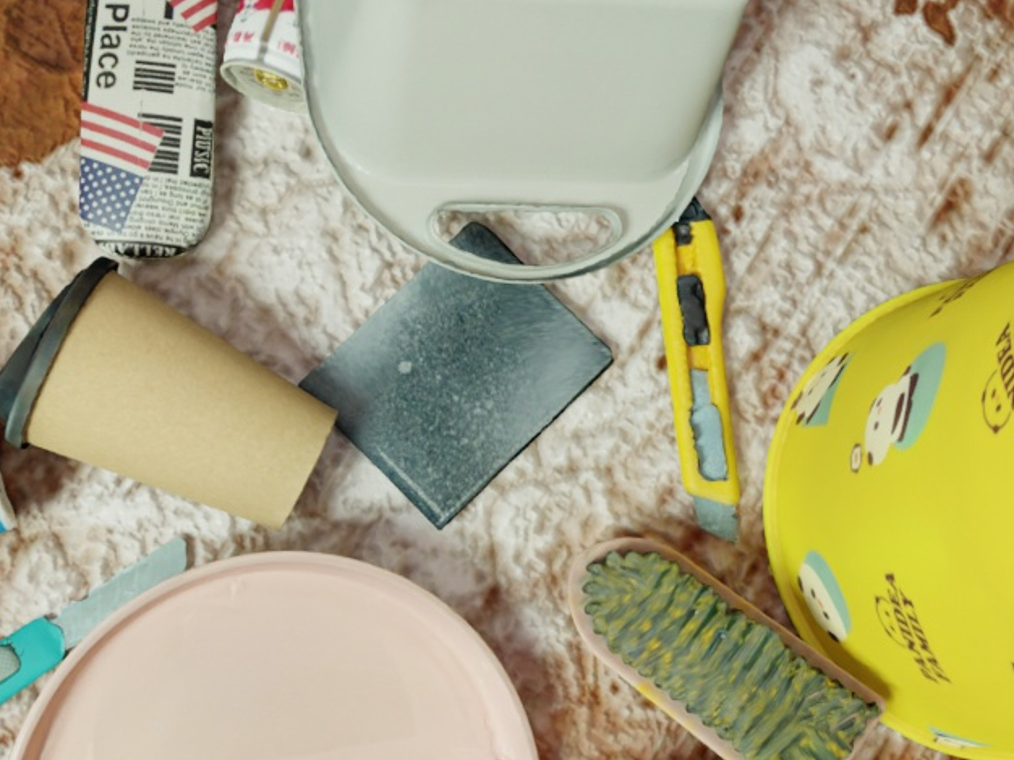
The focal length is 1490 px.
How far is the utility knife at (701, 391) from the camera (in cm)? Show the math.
Edge pixels: (686, 207), (725, 540)
Physical size across the view ≈ 15.9 cm
Apparent size = √((725 − 686)² + (540 − 207)²) = 335 px
Depth = focal length × physical size ÷ apparent size = 1490 × 15.9 ÷ 335 = 70.7 cm
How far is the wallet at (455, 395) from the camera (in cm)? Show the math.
Edge pixels: (369, 459), (547, 287)
Physical size across the view ≈ 11.6 cm
Apparent size = √((547 − 369)² + (459 − 287)²) = 248 px
Depth = focal length × physical size ÷ apparent size = 1490 × 11.6 ÷ 248 = 69.7 cm
